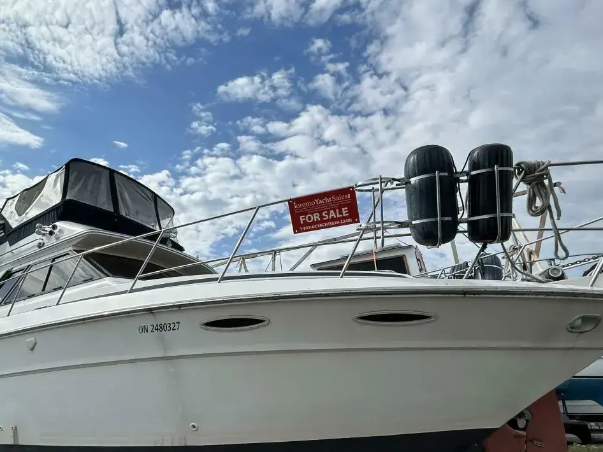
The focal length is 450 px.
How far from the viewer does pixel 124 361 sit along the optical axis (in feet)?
9.89

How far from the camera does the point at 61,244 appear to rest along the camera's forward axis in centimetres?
455

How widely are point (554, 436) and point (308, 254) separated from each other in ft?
7.91

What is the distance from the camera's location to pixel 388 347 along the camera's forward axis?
2.76 m

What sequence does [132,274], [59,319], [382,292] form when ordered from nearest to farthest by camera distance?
[382,292] → [59,319] → [132,274]

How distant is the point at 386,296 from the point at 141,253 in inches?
120

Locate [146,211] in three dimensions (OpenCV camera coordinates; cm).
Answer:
(-226, -20, 637)

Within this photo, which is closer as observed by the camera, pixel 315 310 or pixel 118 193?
pixel 315 310

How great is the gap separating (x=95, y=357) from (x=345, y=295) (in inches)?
75.4

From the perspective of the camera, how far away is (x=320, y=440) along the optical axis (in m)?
2.80

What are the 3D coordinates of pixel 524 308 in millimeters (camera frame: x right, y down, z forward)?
(1293, 498, 2765)

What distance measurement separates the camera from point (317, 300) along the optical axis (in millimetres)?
2728

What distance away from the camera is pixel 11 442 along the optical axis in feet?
11.4

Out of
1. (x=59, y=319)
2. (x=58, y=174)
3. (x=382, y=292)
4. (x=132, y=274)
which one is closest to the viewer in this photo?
(x=382, y=292)

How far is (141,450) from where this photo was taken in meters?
2.96

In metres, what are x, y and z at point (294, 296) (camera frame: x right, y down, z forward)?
(-0.05, 0.44, 2.72)

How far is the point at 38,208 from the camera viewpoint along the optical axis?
5.63 m

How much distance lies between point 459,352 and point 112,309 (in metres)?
2.37

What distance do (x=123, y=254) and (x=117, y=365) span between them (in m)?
1.76

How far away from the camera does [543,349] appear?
2880mm

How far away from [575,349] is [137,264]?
3848 millimetres

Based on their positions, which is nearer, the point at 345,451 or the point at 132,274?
the point at 345,451

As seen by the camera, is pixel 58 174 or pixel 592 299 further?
pixel 58 174
